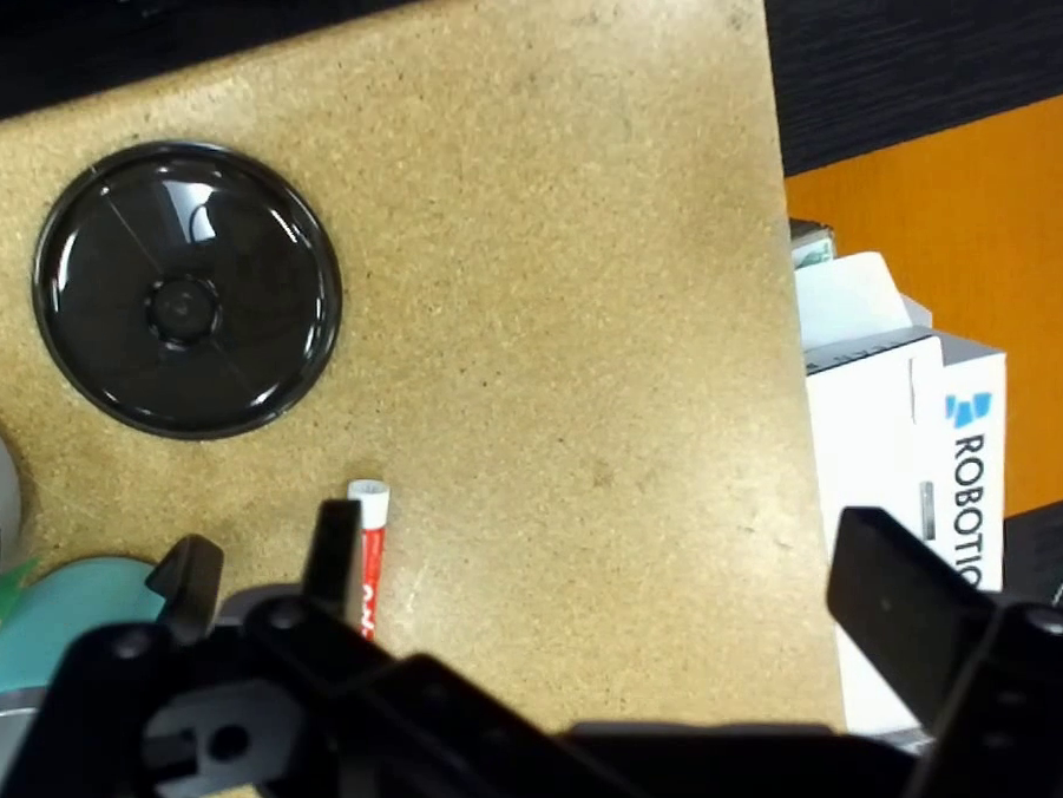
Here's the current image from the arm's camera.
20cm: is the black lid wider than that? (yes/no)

no

